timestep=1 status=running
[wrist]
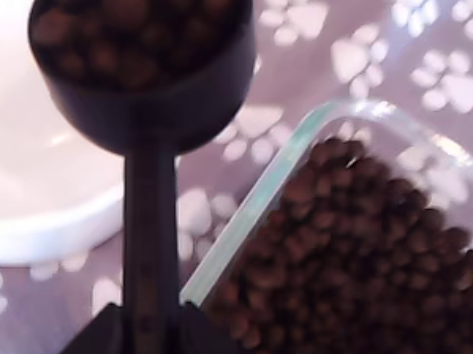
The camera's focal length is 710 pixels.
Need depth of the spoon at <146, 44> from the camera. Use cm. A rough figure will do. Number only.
14

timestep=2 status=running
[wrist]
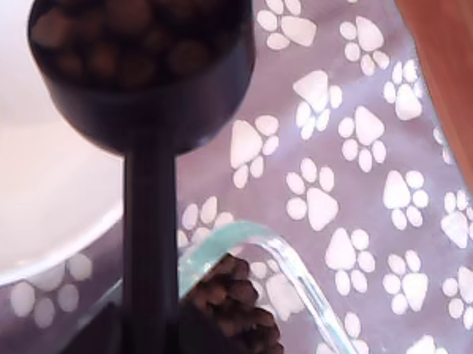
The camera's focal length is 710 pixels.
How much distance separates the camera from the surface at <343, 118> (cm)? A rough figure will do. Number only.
36

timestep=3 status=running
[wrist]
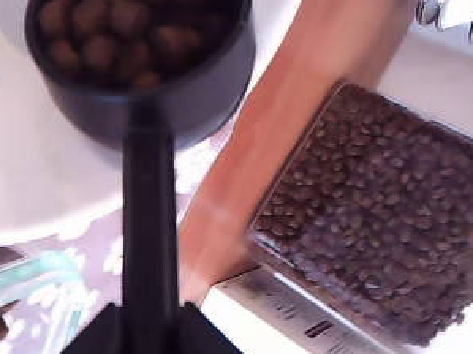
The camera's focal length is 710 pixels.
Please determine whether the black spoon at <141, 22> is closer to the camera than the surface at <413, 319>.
yes

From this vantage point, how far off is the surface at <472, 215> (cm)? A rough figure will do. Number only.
48

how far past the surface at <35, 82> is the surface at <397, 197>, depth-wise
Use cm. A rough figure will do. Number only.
33

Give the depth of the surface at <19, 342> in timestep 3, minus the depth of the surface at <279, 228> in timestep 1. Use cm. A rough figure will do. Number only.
8

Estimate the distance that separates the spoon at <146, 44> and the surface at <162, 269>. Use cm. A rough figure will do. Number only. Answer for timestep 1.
4

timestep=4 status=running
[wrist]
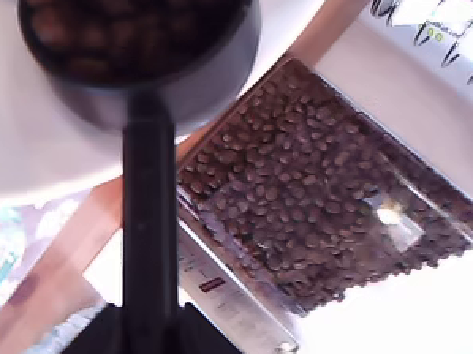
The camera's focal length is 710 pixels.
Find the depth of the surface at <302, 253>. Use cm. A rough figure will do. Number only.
50

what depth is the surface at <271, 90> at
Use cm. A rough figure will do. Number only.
51

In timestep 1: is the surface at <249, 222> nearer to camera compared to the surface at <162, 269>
no

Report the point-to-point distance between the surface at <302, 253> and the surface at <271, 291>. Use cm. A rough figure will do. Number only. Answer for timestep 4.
4

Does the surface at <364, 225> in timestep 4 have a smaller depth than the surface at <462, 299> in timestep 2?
no

